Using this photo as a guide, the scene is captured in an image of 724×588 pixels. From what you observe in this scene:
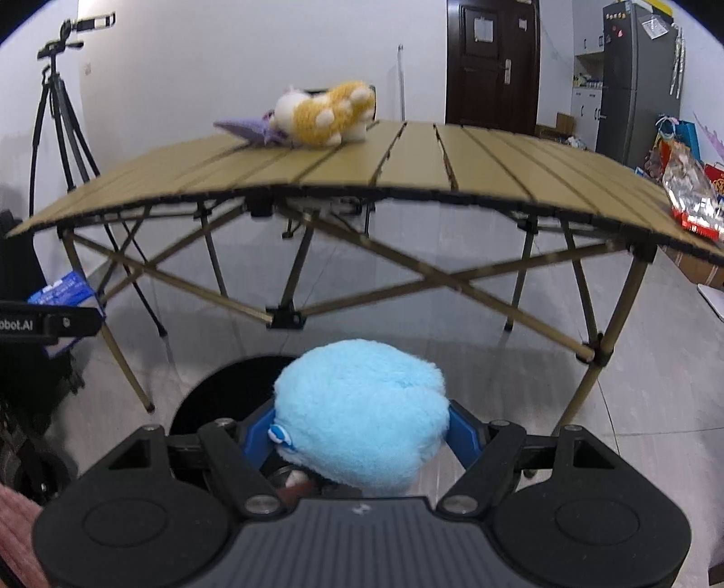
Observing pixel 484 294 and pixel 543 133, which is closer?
pixel 484 294

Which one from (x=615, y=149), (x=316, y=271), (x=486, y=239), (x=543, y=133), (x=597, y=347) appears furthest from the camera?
(x=543, y=133)

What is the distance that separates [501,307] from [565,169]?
197mm

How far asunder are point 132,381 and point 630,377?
120.3 centimetres

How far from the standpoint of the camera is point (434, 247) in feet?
3.969

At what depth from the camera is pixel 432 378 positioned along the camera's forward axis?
0.139 m

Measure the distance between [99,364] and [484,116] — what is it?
4.181m

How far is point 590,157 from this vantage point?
1.576 feet

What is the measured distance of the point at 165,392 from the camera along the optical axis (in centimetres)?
69.9

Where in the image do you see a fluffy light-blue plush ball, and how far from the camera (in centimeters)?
[362, 415], 11.5 centimeters

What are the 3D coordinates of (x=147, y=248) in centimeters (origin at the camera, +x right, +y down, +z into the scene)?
(-105.4, -38.6, 136.5)

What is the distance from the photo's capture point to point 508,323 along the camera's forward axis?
2.712ft

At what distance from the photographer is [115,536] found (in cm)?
3.7

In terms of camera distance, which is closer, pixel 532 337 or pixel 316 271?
pixel 532 337

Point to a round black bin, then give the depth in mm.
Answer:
(217, 398), 391 mm

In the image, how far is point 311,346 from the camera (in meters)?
0.815

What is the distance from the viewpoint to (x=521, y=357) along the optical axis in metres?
0.762

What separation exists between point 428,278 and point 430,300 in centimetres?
64.9

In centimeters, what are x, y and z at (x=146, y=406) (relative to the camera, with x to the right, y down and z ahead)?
(-49.4, 18.2, 63.6)
